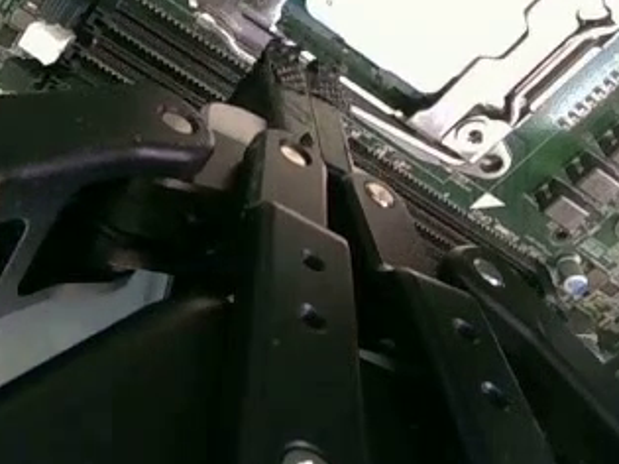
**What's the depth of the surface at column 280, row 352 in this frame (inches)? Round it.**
About 3 in.

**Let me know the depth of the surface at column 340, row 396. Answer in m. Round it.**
About 0.08 m.

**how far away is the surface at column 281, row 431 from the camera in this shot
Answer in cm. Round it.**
About 7 cm.

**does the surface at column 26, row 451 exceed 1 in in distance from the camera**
Yes.

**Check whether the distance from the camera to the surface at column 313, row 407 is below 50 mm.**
No.

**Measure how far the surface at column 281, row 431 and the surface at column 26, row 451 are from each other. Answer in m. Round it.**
About 0.02 m.

